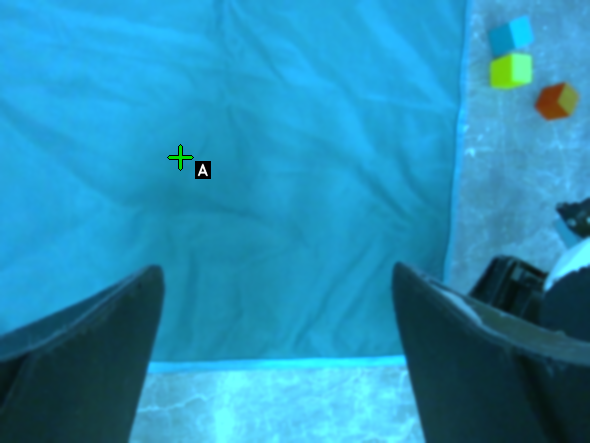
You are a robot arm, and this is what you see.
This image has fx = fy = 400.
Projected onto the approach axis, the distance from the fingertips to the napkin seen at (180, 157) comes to 0.142 m.
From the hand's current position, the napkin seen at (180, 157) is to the left.
